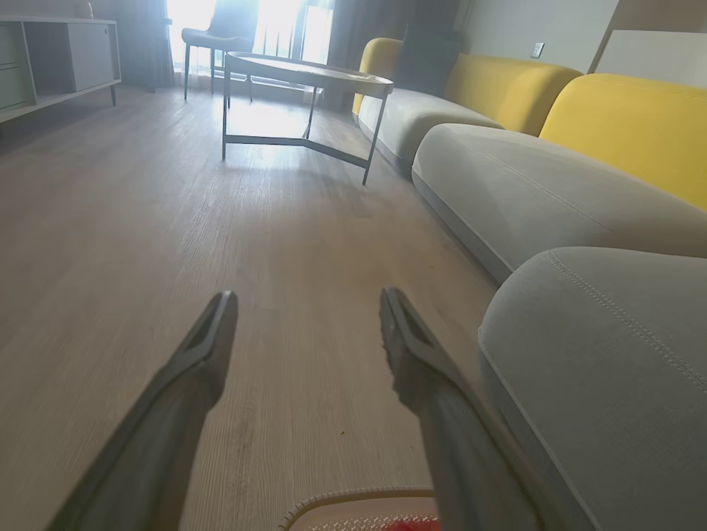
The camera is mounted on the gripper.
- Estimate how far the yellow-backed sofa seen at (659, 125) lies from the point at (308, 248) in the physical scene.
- 1.21 meters
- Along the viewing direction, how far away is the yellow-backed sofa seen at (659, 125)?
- 1.22 meters
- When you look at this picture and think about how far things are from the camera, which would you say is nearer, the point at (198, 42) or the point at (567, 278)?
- the point at (567, 278)
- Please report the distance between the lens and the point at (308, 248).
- 1.12 meters
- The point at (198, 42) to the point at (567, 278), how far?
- 2.78 meters
